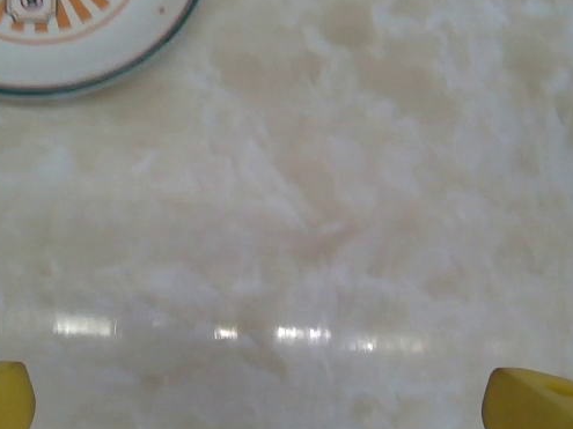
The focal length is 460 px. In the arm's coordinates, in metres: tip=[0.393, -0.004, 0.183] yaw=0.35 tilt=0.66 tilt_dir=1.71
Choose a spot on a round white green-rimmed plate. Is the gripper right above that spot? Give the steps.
Round white green-rimmed plate: at (42, 19)
Spot straight below the gripper: (207, 337)
Offset right in the picture ≈ -0.105 m
Offset up in the picture ≈ 0.186 m
Picture right, in the arm's axes = (cos(yaw), sin(yaw)) = (cos(0.35), sin(0.35)) = (0.939, 0.343)
Picture up, in the arm's axes = (-sin(yaw), cos(yaw)) = (-0.343, 0.939)
Move = offset right × picture right + offset up × picture up = -0.105 × (0.939, 0.343) + 0.186 × (-0.343, 0.939) = (-0.162, 0.139) m
Goal = tip + move = (0.393, -0.004) + (-0.162, 0.139) = (0.231, 0.135) m
Length of the move = √((-0.162)² + 0.139²) = 0.213 m
Lined up (within 0.02 m)? 0.213 ≥ 0.02, so no
